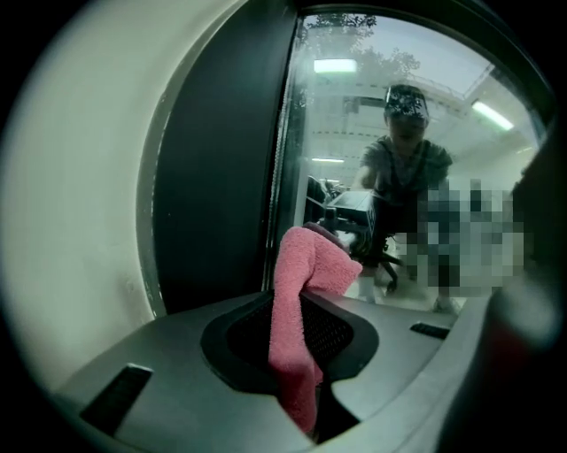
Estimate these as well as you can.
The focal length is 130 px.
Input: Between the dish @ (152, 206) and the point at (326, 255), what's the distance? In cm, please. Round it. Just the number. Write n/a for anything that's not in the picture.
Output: n/a
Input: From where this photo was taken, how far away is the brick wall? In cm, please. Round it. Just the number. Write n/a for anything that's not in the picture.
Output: n/a
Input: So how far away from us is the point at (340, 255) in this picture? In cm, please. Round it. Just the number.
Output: 9
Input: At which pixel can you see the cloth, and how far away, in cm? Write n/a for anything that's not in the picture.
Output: (289, 305), 7 cm
